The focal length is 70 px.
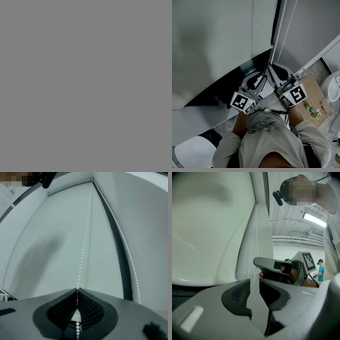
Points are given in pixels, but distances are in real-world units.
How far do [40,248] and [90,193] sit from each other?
0.632 metres

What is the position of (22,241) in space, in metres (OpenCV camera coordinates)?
(-0.493, -0.118, 0.435)

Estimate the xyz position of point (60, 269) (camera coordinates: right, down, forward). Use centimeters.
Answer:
(-8.9, 5.0, 25.7)

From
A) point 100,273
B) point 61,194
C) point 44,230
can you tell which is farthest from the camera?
point 61,194

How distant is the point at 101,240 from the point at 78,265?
132mm

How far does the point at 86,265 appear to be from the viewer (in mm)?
242

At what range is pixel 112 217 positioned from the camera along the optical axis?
12.56 inches

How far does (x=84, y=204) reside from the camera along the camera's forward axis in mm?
419

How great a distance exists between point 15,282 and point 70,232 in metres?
0.426

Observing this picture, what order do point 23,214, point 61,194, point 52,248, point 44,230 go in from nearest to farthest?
point 52,248, point 44,230, point 23,214, point 61,194

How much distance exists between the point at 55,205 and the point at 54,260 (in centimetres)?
58.8

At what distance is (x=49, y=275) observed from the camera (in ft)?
0.835

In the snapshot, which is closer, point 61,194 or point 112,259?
point 112,259

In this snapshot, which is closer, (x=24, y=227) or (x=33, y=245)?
(x=33, y=245)

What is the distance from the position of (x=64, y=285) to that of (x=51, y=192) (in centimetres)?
135.4

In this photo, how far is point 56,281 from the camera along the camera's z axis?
24.1cm

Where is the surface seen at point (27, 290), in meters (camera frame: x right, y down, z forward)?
(-0.255, 0.164, 0.247)

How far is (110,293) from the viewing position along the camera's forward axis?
0.626ft

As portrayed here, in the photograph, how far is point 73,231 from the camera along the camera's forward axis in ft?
1.065

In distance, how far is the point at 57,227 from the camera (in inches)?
14.58

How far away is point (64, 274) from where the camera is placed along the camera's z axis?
245 millimetres

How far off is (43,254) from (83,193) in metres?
0.656

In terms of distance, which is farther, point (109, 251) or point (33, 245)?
point (33, 245)
